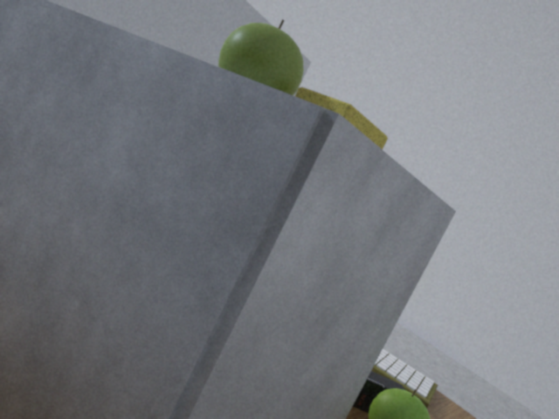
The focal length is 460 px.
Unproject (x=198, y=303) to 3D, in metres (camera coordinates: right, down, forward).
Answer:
(-0.043, 0.050, 0.245)

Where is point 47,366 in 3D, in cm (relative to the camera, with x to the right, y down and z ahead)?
(-15.0, 10.2, 30.0)

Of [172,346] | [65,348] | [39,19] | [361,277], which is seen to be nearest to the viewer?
[172,346]

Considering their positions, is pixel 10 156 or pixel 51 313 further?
pixel 10 156

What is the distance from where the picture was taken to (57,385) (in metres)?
0.292

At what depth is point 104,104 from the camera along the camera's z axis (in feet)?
1.025

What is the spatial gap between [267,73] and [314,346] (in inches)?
8.80

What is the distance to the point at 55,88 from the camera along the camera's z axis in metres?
0.345

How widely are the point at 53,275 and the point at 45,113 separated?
124mm

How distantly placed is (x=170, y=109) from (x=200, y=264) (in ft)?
0.321

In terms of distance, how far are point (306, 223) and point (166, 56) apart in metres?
0.140

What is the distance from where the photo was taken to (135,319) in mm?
266

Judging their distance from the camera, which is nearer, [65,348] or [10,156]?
[65,348]

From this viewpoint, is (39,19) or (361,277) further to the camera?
(39,19)

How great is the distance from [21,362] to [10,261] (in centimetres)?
7.4

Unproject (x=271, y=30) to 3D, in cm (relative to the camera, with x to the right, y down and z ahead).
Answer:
(-0.7, -15.4, 39.6)

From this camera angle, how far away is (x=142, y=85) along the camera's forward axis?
0.969 feet

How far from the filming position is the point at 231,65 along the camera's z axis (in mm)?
395

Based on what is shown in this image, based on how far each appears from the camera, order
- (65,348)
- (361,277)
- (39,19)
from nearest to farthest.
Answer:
(65,348) → (361,277) → (39,19)

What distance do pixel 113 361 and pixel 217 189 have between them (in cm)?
11.9

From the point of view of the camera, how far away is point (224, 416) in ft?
0.898

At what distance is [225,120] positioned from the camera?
0.255 metres

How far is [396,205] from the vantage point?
13.44 inches
